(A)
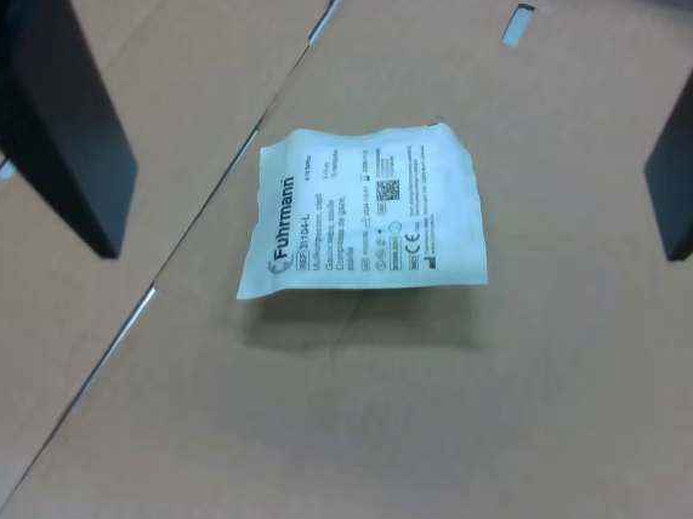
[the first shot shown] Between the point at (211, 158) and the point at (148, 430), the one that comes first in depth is the point at (148, 430).
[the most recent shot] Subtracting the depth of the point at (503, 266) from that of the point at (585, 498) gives -4.1 cm.
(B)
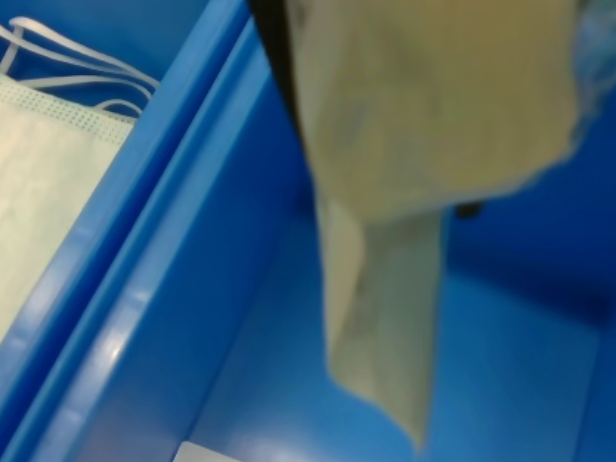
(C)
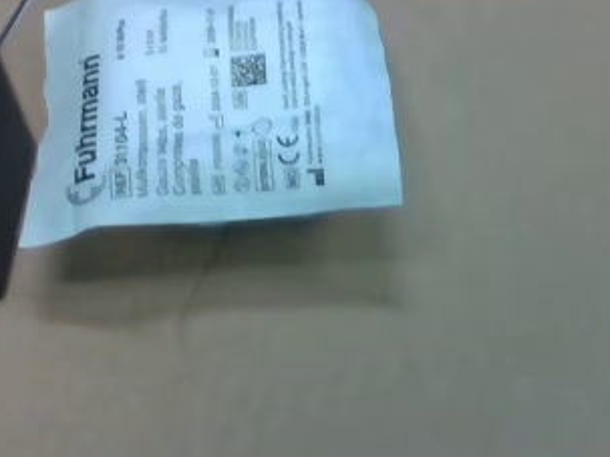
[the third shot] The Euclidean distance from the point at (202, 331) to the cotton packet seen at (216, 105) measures 5.3 cm.
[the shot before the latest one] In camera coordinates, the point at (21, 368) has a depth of 21.4 cm.
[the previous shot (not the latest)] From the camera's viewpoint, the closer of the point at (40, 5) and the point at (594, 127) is the point at (594, 127).
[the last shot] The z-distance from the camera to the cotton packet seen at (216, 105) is 28.8 cm.
